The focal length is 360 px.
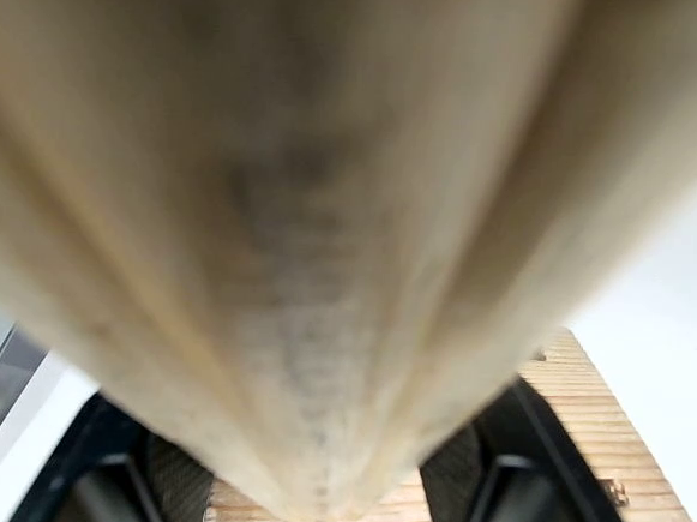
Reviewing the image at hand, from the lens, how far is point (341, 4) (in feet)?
0.153

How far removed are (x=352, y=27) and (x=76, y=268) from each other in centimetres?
5.6

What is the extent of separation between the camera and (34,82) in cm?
5.5

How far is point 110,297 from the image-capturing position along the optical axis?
56mm

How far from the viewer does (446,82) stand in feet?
0.161

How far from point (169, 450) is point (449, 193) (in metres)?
0.056

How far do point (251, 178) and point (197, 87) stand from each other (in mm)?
14

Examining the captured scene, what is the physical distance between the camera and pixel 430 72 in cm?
4.9

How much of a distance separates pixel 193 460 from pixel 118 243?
1.48 inches

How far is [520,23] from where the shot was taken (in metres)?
0.049

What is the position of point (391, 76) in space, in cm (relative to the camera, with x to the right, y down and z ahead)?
(0.6, -2.4, 4.8)

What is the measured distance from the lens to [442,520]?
0.069 metres

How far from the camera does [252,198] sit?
50 mm

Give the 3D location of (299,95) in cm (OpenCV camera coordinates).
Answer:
(-0.7, -2.2, 4.8)

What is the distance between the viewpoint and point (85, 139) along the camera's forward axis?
54 mm

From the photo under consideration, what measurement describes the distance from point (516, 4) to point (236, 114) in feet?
0.125

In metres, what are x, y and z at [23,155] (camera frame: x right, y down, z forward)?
(-0.055, -0.018, 0.059)

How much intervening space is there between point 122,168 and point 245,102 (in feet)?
0.070
